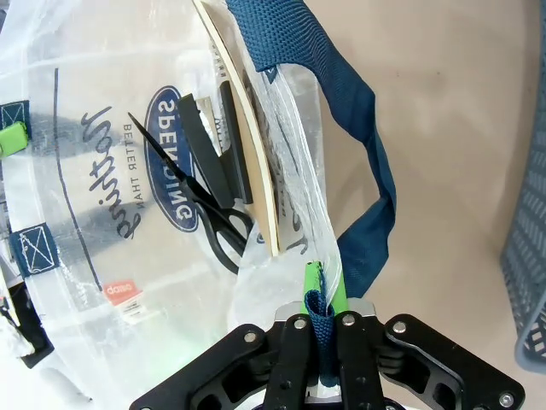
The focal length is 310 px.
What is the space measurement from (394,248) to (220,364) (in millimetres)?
242

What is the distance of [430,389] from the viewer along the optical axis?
3.22 inches

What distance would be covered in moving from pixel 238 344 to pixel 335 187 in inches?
9.14

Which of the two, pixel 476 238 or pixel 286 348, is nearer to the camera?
pixel 286 348

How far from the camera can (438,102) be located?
0.240 metres

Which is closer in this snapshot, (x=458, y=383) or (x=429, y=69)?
(x=458, y=383)

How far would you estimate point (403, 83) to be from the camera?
25.1 cm

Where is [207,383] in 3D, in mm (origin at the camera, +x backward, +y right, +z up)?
(-81, -18, -49)

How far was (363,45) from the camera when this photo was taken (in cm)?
26.0

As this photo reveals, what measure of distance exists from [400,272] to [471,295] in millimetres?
80

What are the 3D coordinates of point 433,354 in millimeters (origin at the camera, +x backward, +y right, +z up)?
(-79, 51, -43)

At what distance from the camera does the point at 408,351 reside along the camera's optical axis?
0.284ft

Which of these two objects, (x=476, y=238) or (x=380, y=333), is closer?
(x=380, y=333)

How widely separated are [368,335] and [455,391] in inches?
1.45

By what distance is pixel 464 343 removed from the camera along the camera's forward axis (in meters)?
0.265

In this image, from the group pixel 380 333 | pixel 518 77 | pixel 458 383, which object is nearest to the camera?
pixel 458 383

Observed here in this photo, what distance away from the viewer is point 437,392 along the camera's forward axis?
7.9 centimetres

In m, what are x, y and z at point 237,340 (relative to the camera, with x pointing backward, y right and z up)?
(-0.097, -0.010, -0.042)

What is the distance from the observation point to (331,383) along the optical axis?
100 mm

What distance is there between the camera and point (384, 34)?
0.248m

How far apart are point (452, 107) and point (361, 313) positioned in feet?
0.736

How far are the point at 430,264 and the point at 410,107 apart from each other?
150 mm

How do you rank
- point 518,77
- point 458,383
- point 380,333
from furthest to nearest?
1. point 518,77
2. point 380,333
3. point 458,383
